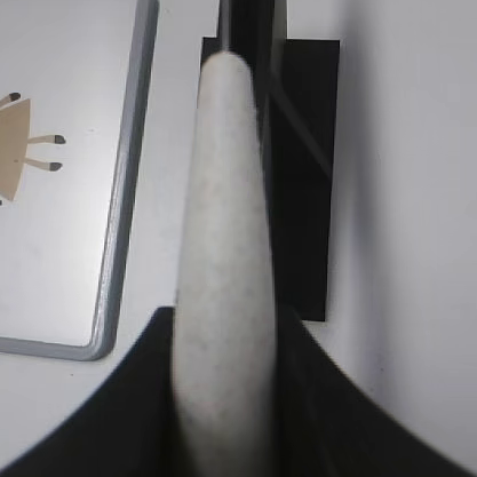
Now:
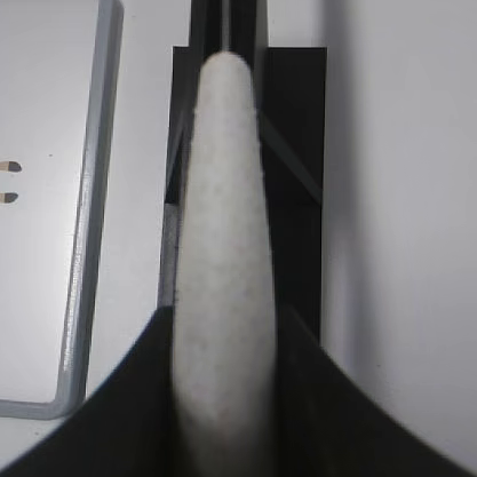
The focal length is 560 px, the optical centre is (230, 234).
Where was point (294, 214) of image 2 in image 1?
[306, 187]
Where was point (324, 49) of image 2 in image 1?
[337, 42]
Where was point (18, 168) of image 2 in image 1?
[63, 141]
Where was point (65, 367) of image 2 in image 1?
[99, 315]
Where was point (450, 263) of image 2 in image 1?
[444, 234]
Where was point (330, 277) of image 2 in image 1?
[336, 244]
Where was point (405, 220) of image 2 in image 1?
[405, 195]
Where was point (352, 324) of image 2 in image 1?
[355, 286]
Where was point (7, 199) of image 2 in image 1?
[52, 168]
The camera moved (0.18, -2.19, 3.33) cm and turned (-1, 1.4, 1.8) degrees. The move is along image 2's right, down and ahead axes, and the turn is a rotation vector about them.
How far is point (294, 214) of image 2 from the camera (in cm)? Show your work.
In image 1: (306, 187)
Lens distortion: small
Without the rotation = (306, 187) rotated by (1, -1.4, -1.8) degrees = (291, 175)
Parallax in y = 175 - 214 = -39 px
Pixels from centre = 175 - 234 = -59 px
Depth = (focal length × move down - pixels from centre × move ahead) / parallax = (560 × (-2.19) - (-59) × 3.33) / (-39) = (-1226.4 - (-196.47)) / (-39) = -1029.93 / (-39) = 26.4 cm
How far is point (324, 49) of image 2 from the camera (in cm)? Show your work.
In image 1: (337, 42)
Lens distortion: small
Without the rotation = (337, 42) rotated by (1, -1.4, -1.8) degrees = (317, 29)
Parallax in y = 29 - 49 = -20 px
Pixels from centre = 29 - 234 = -205 px
Depth = (focal length × move down - pixels from centre × move ahead) / parallax = (560 × (-2.19) - (-205) × 3.33) / (-20) = (-1226.4 - (-682.65)) / (-20) = -543.75 / (-20) = 27.2 cm
